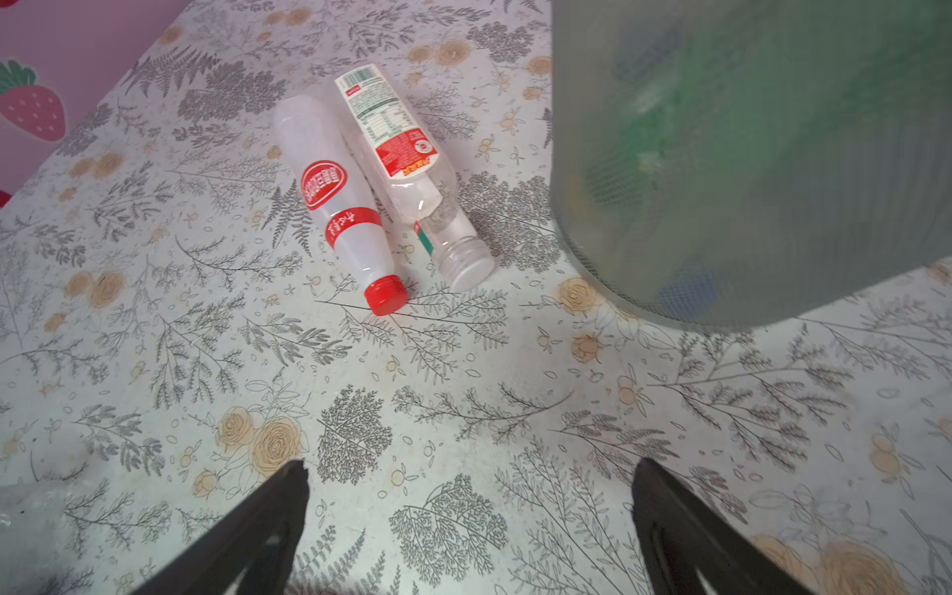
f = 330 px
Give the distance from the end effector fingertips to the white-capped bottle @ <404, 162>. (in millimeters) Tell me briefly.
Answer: Around 217 millimeters, I'd say.
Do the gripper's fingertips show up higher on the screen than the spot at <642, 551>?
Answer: Yes.
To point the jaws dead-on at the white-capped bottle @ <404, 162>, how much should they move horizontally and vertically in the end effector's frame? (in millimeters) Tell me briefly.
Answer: You'd move 46 millimeters to the left and 54 millimeters up.
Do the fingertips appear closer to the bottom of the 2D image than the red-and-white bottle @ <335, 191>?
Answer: Yes.
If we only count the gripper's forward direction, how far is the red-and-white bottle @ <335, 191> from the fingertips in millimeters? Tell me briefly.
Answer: 209 millimeters ahead.
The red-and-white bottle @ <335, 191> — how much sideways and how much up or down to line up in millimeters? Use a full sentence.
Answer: The move is 104 millimeters to the left and 34 millimeters up.
